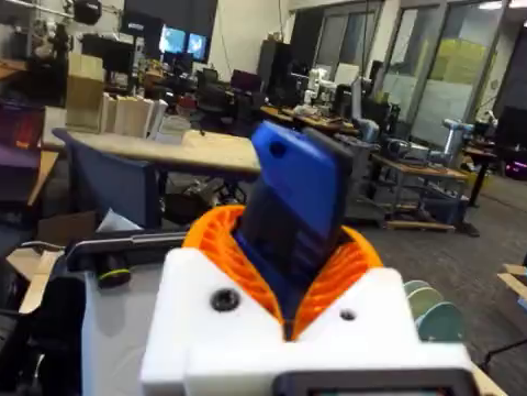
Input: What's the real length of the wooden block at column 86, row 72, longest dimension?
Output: 0.37 m
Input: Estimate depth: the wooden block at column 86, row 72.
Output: 1.88 m
